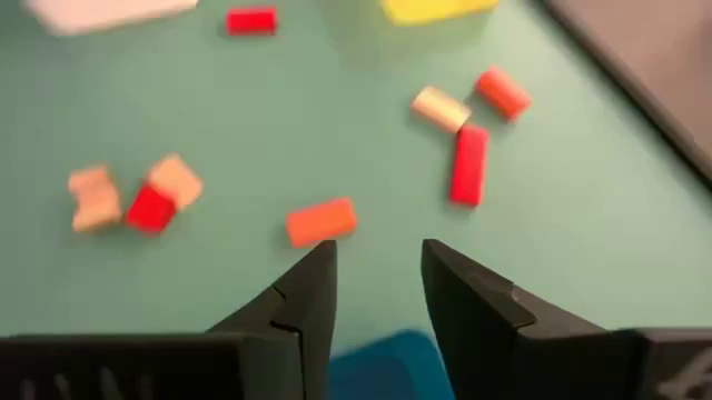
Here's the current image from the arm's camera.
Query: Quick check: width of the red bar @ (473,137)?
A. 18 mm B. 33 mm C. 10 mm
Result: B
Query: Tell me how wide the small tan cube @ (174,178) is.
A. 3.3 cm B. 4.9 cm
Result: A
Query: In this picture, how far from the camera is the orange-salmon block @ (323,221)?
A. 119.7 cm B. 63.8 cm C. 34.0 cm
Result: C
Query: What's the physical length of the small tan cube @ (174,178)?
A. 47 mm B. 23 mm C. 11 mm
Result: A
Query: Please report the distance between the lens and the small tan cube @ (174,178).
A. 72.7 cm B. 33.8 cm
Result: B
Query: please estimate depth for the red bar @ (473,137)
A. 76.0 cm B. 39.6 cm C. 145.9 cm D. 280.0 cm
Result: B
